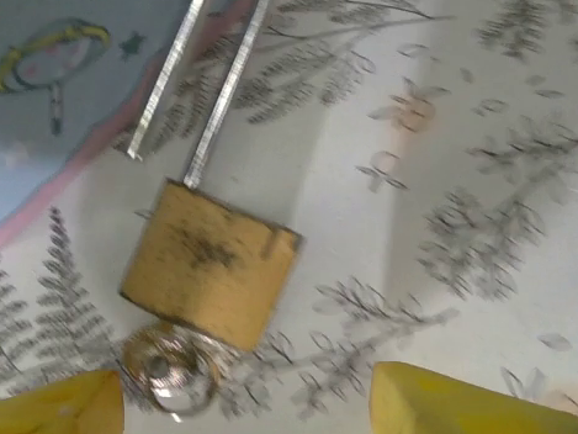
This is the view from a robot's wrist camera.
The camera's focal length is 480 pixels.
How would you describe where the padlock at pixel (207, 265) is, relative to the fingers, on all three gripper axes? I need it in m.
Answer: left: 0.008 m; up: 0.022 m; forward: 0.010 m
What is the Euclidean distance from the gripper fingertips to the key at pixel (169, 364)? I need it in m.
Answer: about 0.018 m
